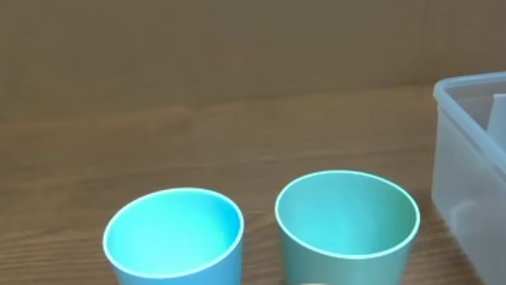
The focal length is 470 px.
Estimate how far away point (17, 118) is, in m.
0.615
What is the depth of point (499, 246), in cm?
28.9
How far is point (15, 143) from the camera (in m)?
0.558
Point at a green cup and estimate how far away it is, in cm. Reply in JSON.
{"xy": [348, 215], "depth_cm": 29.3}
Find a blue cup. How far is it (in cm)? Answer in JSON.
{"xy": [173, 233], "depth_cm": 29.0}
